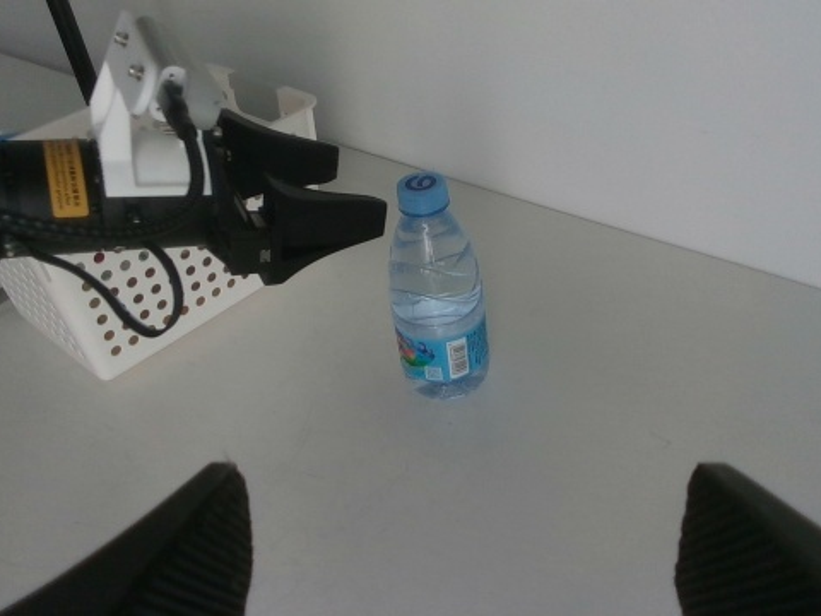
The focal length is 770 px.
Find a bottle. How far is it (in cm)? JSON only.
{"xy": [435, 284], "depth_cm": 49.2}
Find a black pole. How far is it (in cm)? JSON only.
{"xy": [81, 65], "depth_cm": 77.9}
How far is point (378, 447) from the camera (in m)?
0.55
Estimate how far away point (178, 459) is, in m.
0.56
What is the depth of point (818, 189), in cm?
56.0
